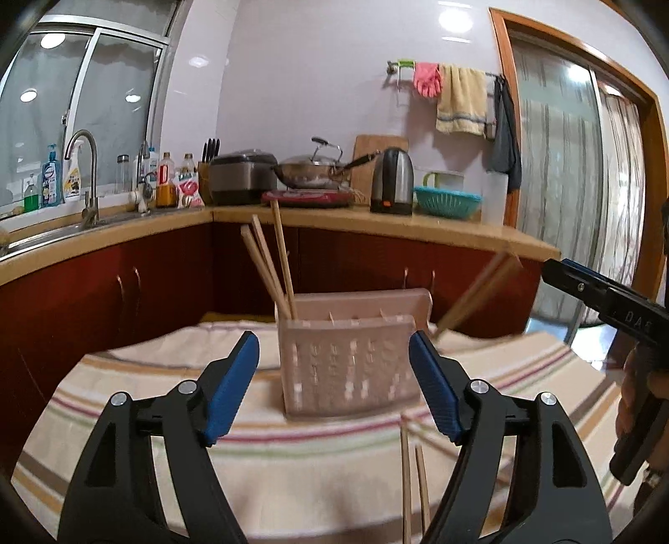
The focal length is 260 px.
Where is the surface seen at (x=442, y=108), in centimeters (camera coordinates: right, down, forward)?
(47.6, -72.3, 91.6)

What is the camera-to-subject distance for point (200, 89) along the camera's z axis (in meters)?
1.15

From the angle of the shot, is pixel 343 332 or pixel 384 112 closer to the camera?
pixel 343 332

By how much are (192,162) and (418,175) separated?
1046 millimetres

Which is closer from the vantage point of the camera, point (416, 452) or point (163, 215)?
point (416, 452)

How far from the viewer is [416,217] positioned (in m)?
0.82

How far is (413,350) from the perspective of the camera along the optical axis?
0.331 ft

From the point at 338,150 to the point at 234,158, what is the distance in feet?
1.38

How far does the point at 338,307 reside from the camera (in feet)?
0.97

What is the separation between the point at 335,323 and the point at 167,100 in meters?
1.54

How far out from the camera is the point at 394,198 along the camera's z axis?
0.79 meters

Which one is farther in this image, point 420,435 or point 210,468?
point 420,435

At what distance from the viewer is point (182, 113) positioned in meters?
1.10

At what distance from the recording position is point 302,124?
1217 millimetres

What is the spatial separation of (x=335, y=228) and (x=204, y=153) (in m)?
0.87

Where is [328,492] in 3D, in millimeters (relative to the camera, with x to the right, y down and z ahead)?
(-7, 218, 184)

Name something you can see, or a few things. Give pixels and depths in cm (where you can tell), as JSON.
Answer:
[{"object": "striped tablecloth", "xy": [85, 410]}, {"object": "counter", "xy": [376, 222], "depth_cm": 66.8}, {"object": "sink", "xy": [50, 234]}, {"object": "pale pink slotted utensil holder", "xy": [349, 360], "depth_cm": 25.2}]

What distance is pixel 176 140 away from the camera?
1121mm
